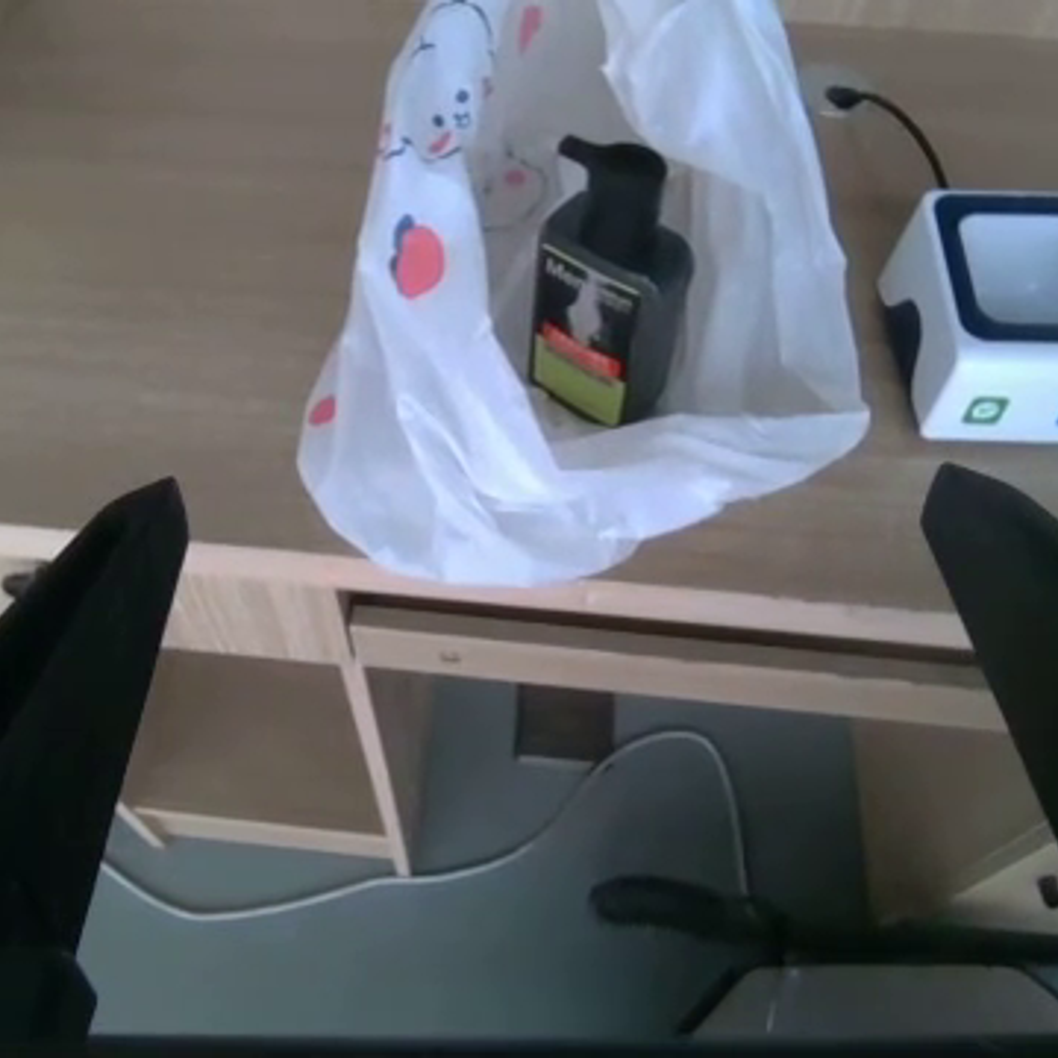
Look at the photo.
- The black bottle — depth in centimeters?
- Roughly 40.6cm from the viewpoint.
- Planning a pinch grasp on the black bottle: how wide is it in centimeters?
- I'd estimate 6.7cm.
